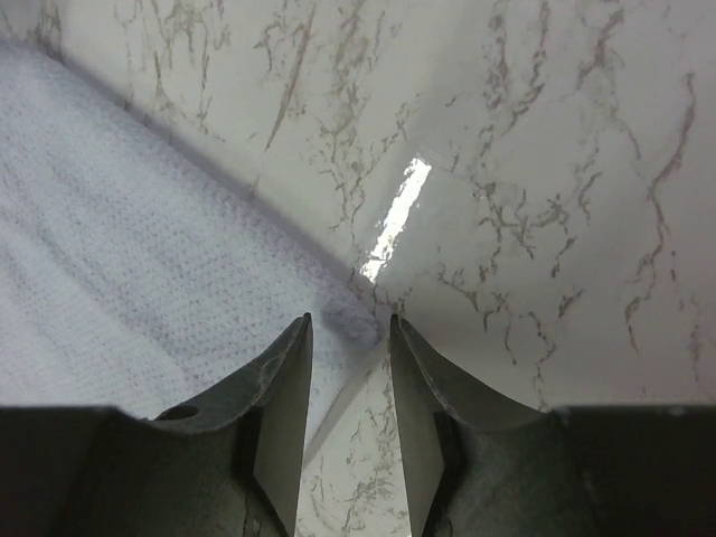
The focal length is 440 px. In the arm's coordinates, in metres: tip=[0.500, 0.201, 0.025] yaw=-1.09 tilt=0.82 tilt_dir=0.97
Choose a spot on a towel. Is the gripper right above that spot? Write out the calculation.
Towel: pixel (148, 280)
Going straight down, the gripper lands at: (359, 325)
Error right in the picture ≈ -0.110 m
Error up in the picture ≈ 0.008 m
Picture right, in the arm's axes = (cos(yaw), sin(yaw)) = (cos(-1.09), sin(-1.09)) = (0.462, -0.887)
Picture up, in the arm's axes = (-sin(yaw), cos(yaw)) = (0.887, 0.462)
Move = error right × picture right + error up × picture up = -0.110 × (0.462, -0.887) + 0.008 × (0.887, 0.462) = (-0.044, 0.101) m
Target = tip + move = (0.500, 0.201) + (-0.044, 0.101) = (0.456, 0.302) m
Length of the move = √((-0.044)² + 0.101²) = 0.110 m
Lined up (within 0.02 m)? 0.110 ≥ 0.02, so no
